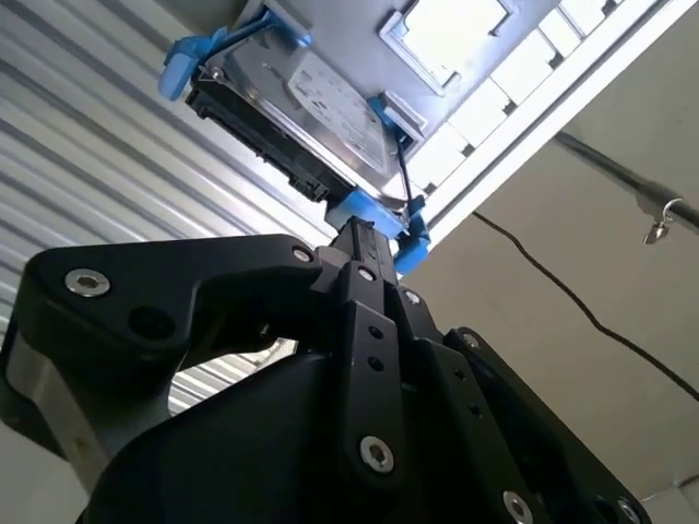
Q: Give the depth of the spot at pixel (619,99) relative to the camera.
A: 60.4 cm B: 102.7 cm
A: B
Q: Please tell me the depth of the spot at pixel (72,36) as seen from the camera.
A: 27.9 cm B: 16.6 cm
A: A
Q: Measure the spot at pixel (580,307) to the spot at pixel (308,378), straight line.
A: 73.2 cm B: 149.9 cm
A: B
Q: Range to the spot at pixel (545,342)?
A: 147.7 cm B: 96.9 cm
A: A
Q: In this picture, how far from the camera is the spot at pixel (322,233)?
A: 24.5 cm B: 35.7 cm C: 75.9 cm D: 52.1 cm
A: B
Q: Less than 11 cm from the camera: is that where the spot at pixel (308,378) is?
A: No B: Yes
A: B
Q: Give the depth of the spot at pixel (580,307) relative to the camera.
A: 137.4 cm B: 219.6 cm
A: A
Q: So how far is the spot at pixel (72,36) from the spot at pixel (619,99)?
A: 114.4 cm B: 36.0 cm C: 77.8 cm D: 52.9 cm
A: A
